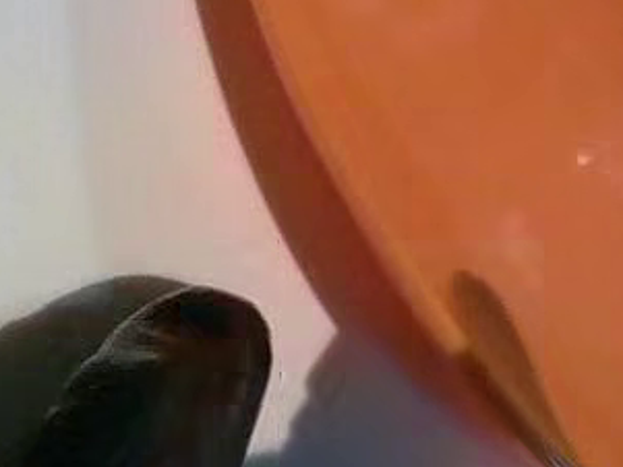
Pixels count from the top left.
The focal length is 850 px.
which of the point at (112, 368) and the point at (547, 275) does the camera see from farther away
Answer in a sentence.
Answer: Out of the point at (112, 368) and the point at (547, 275), the one further from the camera is the point at (547, 275).
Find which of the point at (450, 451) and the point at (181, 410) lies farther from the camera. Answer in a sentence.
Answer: As for the point at (450, 451) and the point at (181, 410), the farther away is the point at (450, 451).
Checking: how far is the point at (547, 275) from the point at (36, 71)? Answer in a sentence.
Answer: The point at (547, 275) and the point at (36, 71) sit about 98mm from each other.
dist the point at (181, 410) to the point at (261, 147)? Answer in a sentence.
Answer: The distance of the point at (181, 410) from the point at (261, 147) is about 65mm.
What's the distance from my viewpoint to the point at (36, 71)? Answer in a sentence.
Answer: The point at (36, 71) has a depth from the camera of 118mm.
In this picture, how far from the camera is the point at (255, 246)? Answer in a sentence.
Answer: The point at (255, 246) sits 126mm from the camera.
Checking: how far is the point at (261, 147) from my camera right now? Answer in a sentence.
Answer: The camera's distance to the point at (261, 147) comes out to 134mm.
